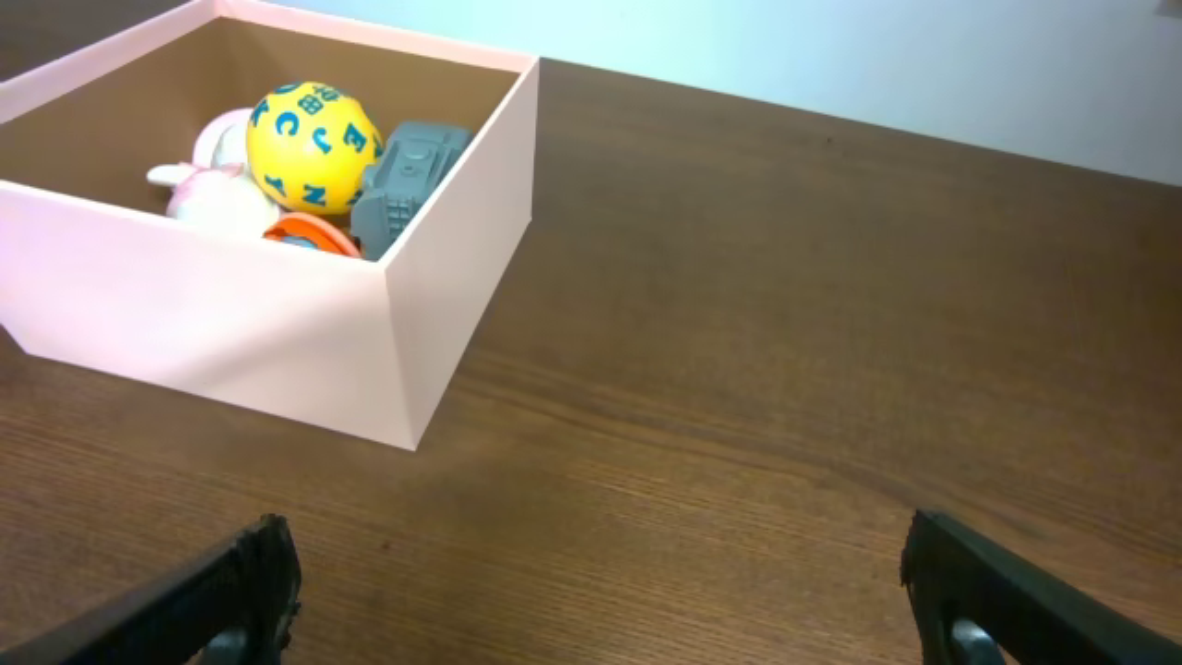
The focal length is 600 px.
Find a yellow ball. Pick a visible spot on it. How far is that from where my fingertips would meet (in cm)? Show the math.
Where the fingertips would meet: pixel (584, 550), depth ≈ 9.5 cm
Yellow ball: pixel (314, 139), depth ≈ 28.3 cm
Ahead = object depth - fingertip depth = 28.3 - 9.5 = 18.8 cm
Right of the fingertips ≈ -12.9 cm
Down from the fingertips ≈ -12.6 cm
Distance = √(ahead² + right² + down²) = √(18.8² + (-12.9)² + (-12.6)²) = 26.1 cm
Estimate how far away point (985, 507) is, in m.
0.273
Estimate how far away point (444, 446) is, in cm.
26.4
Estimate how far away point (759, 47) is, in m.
0.545
